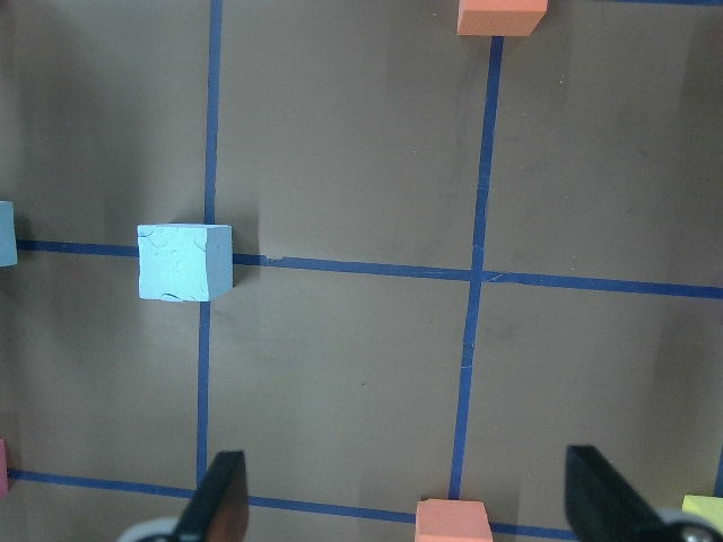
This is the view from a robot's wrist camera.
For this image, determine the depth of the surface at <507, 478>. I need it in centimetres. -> 48.8 cm
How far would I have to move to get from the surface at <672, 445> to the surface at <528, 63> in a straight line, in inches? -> 14.2 in
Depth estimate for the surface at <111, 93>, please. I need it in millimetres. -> 472 mm
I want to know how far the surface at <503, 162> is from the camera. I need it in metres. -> 0.450 m
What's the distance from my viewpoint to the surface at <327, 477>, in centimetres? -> 50.3 cm
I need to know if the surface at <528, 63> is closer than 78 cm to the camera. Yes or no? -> yes
